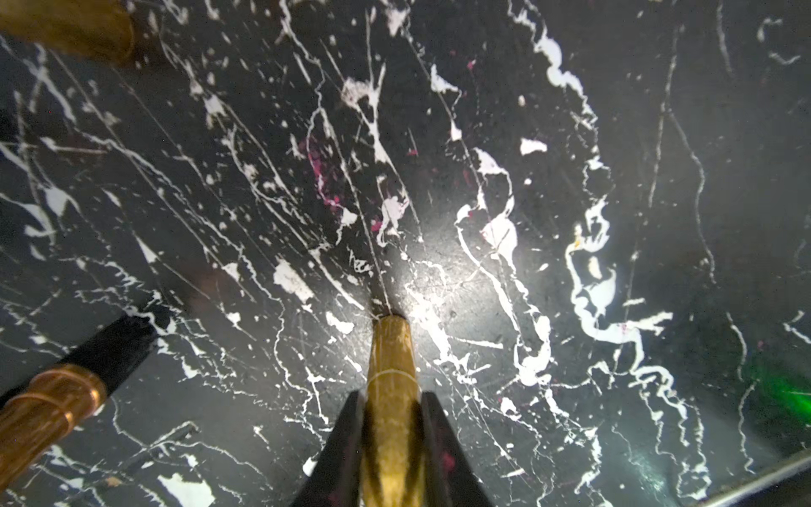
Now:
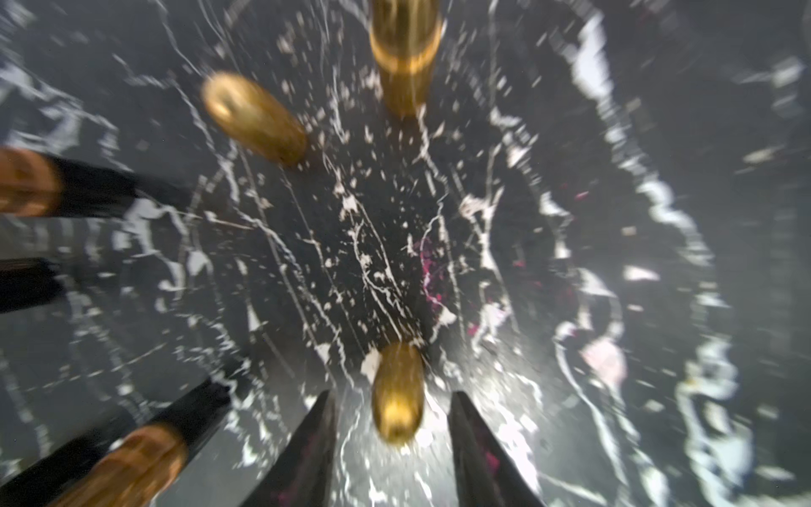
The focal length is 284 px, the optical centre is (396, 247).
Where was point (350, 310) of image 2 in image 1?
[248, 226]
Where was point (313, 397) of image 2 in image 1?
[235, 313]
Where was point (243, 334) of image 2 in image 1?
[143, 268]
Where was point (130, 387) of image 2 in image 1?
[43, 336]
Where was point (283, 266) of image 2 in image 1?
[160, 191]
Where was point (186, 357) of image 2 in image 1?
[91, 299]
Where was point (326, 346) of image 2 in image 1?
[233, 265]
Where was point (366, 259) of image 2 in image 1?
[251, 169]
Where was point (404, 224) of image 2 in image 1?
[283, 124]
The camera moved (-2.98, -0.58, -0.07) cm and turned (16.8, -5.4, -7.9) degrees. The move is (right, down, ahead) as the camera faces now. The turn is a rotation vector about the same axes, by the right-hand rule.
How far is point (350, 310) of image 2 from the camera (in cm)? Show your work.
In image 1: (248, 226)
Lens distortion: small
Without the rotation = (248, 226) rotated by (-16.8, 5.4, 7.9) degrees = (278, 291)
Shift in x = 278 - 350 = -72 px
Pixels from centre = 278 - 396 = -118 px
Depth = (focal length * move right - pixels from centre * move ahead) / shift = (284 * (-2.98) - (-118) * (-0.07)) / (-72) = (-846.32 - 8.26) / (-72) = -854.58 / (-72) = 11.9 cm
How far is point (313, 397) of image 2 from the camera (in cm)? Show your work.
In image 1: (235, 313)
Lens distortion: small, but non-square pixels can throw off triangulation
Estimated depth: about 12.0 cm
